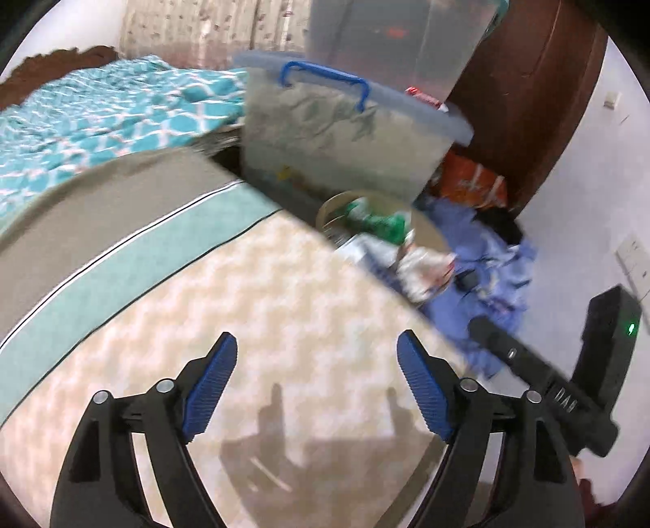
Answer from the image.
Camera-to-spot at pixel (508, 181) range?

34.1 inches.

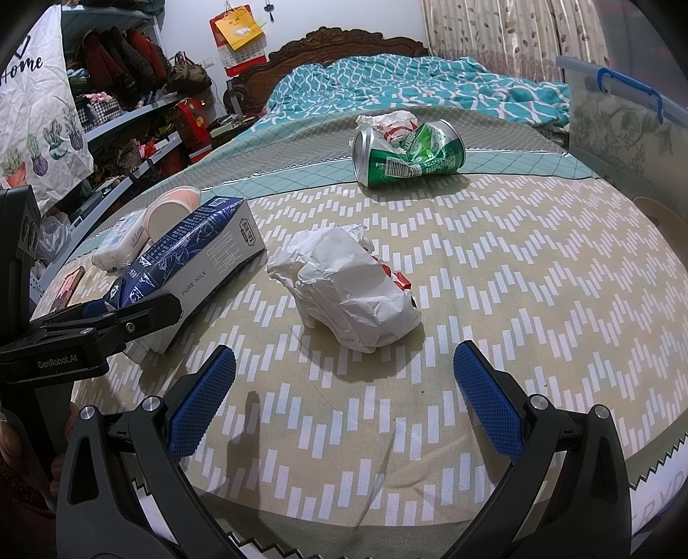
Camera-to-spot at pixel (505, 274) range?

5.6 inches.

